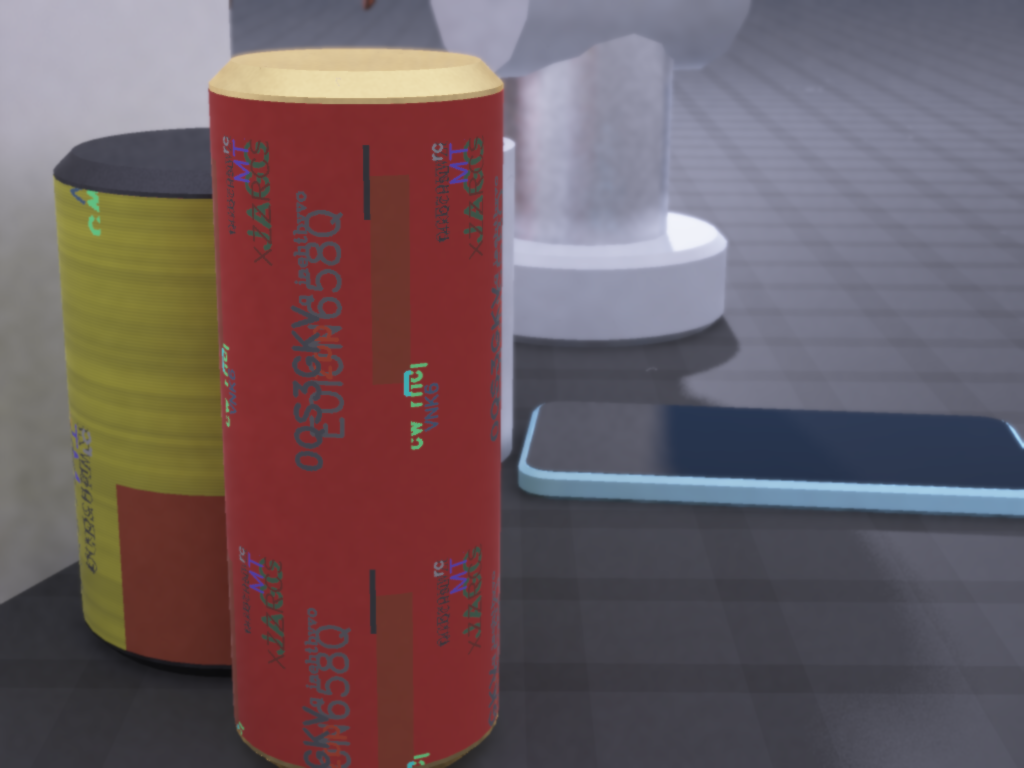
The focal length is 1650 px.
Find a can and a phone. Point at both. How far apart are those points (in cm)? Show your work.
Can: pixel (360, 400), depth ≈ 28.8 cm
Phone: pixel (774, 459), depth ≈ 47.5 cm
Gap across the image ≈ 10.4 cm
Depth gap = 47.5 − 28.8 = 18.7 cm
Straight-line distance = √(gap across the image² + depth gap²) = √(10.4² + 18.7²) = 21.4 cm
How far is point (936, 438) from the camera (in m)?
0.495
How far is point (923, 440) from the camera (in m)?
0.493
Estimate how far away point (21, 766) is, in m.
0.319
